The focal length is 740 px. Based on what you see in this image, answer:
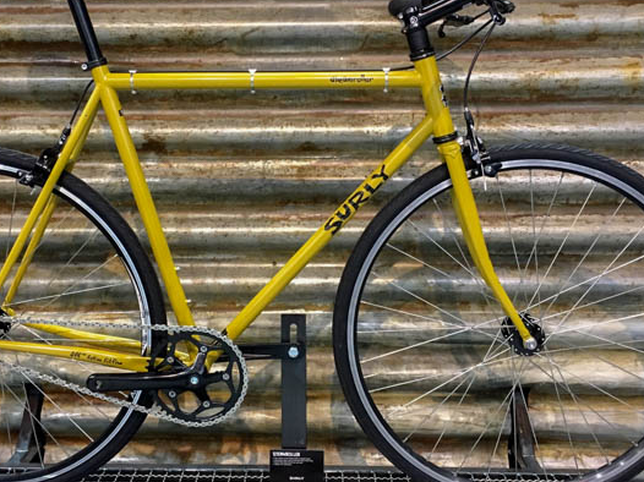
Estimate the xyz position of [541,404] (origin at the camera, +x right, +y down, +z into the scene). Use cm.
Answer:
(77, 58, 266)

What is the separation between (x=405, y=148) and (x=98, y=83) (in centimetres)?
94

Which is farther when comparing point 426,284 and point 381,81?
point 426,284

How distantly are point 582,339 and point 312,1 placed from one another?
1.50 meters

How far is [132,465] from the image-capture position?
2524 millimetres

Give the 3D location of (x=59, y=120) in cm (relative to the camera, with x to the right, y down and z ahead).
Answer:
(-91, -42, 251)

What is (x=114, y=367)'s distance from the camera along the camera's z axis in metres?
2.29

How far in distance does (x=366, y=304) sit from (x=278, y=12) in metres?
1.05

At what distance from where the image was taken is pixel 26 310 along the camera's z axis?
2.59m

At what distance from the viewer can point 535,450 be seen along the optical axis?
8.71ft

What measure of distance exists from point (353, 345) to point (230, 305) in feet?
1.79

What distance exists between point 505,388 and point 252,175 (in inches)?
45.4

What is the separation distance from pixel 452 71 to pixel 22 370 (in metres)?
1.72

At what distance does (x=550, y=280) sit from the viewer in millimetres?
2604

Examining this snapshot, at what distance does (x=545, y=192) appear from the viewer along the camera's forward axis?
2564 mm

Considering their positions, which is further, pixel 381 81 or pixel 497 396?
pixel 497 396

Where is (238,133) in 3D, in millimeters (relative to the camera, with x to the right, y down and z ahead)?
(-288, -368, 2506)

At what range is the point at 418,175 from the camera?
2.59 m

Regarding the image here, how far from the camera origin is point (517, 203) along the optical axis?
2585 millimetres

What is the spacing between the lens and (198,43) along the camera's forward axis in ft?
8.15
